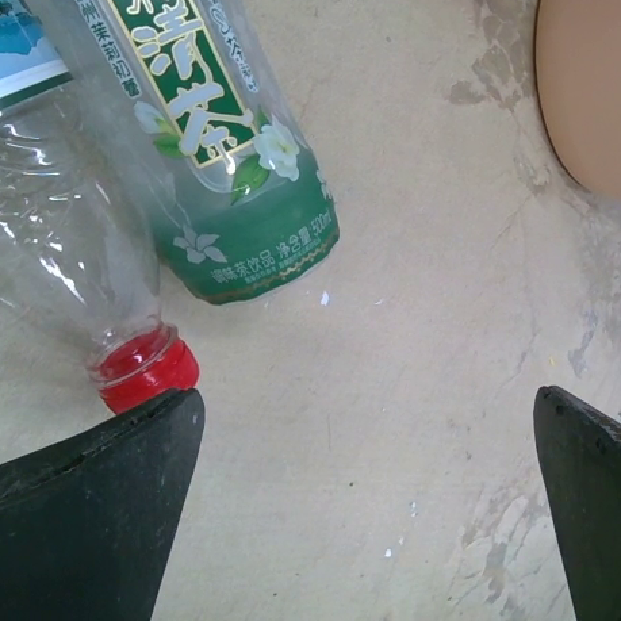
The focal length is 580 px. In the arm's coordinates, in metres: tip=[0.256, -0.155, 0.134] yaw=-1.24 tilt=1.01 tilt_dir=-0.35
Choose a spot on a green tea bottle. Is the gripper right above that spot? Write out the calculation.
Green tea bottle: pixel (219, 134)
Going straight down, the gripper lands at: (158, 334)
Offset right in the image ≈ -0.005 m (measured in the arm's xy plane; from this camera angle, the point appears right of the landing spot)
Offset up in the image ≈ 0.072 m
Image right, in the arm's axes = (cos(yaw), sin(yaw)) = (cos(-1.24), sin(-1.24)) = (0.325, -0.946)
Image up, in the arm's axes = (-sin(yaw), cos(yaw)) = (0.946, 0.325)
Move = offset right · image right + offset up · image up = -0.005 · (0.325, -0.946) + 0.072 · (0.946, 0.325) = (0.066, 0.028) m
Target = tip + move = (0.256, -0.155) + (0.066, 0.028) = (0.322, -0.127) m
Length of the move = √(0.066² + 0.028²) = 0.072 m
Lined up (within 0.02 m)? 0.072 ≥ 0.02, so no
